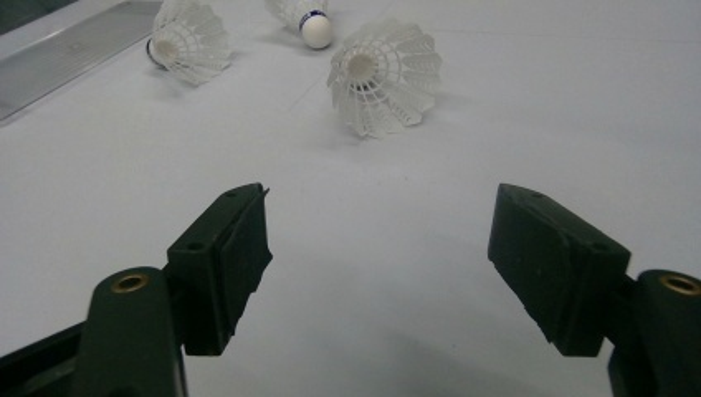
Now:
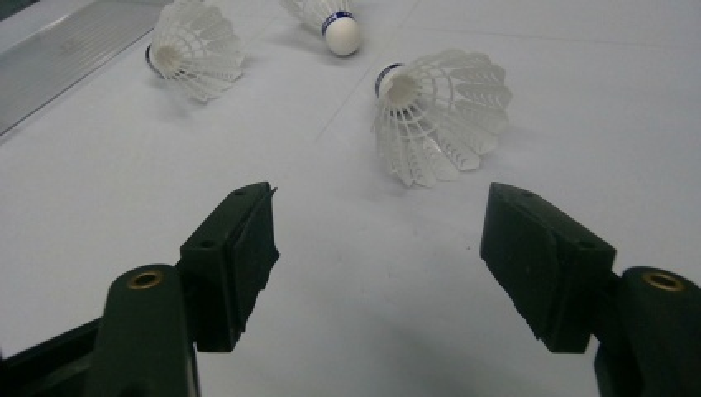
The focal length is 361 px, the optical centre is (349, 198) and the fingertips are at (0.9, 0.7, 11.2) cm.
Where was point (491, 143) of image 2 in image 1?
[430, 102]
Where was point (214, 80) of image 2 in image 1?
[205, 69]
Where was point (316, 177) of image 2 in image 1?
[288, 136]
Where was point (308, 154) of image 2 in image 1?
[282, 120]
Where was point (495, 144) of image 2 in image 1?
[433, 103]
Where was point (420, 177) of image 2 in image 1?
[372, 131]
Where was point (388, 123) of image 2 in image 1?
[347, 91]
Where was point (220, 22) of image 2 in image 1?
[212, 19]
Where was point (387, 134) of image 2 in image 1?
[346, 99]
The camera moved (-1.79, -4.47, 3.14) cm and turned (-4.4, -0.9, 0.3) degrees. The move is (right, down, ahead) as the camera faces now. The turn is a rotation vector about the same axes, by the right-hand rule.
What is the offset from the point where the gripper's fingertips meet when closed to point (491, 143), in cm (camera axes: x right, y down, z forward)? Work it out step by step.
Same point in image 1: (430, 102)
Lens distortion: small
Corrected for the turn = (430, 102) rotated by (4.4, 0.9, -0.3) degrees = (437, 71)
Parallax in y = 71 − 143 = -72 px
Pixels from centre = 71 − 198 = -127 px
Depth = (focal length × move down − pixels from centre × move ahead) / parallax = (361 × (-4.47) − (-127) × 3.14) / (-72) = (-1613.67 − (-398.78)) / (-72) = -1214.89 / (-72) = 16.9 cm
Right of the camera = (x − centre x) × depth / focal length = (491 − 349) × 16.9 / 361 = 6.6 cm
Down from the camera = (y − centre y) × depth / focal length = (143 − 198) × 16.9 / 361 = -2.6 cm
Offset = (right, down, depth) − fingertips = (6.6, -2.6, 16.9) − (0.9, 0.7, 11.2) = (5.7, -3.3, 5.7) cm
If I closed now, would that point be between the fingertips? no
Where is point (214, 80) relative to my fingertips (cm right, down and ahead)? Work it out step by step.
Same point in image 1: (205, 69)
Lens distortion: small
Corrected for the turn = (205, 69) rotated by (4.4, 0.9, -0.3) degrees = (206, 38)
Parallax in y = 38 − 80 = -42 px
Pixels from centre = 38 − 198 = -160 px
Depth = (focal length × move down − pixels from centre × move ahead) / parallax = (361 × (-4.47) − (-160) × 3.14) / (-42) = (-1613.67 − (-502.4)) / (-42) = -1111.27 / (-42) = 26.5 cm
Right of the camera = (x − centre x) × depth / focal length = (214 − 349) × 26.5 / 361 = -9.9 cm
Down from the camera = (y − centre y) × depth / focal length = (80 − 198) × 26.5 / 361 = -8.7 cm
Offset = (right, down, depth) − fingertips = (-9.9, -8.7, 26.5) − (0.9, 0.7, 11.2) = (-10.8, -9.4, 15.3) cm
If I closed now, would that point be between the fingertips? no
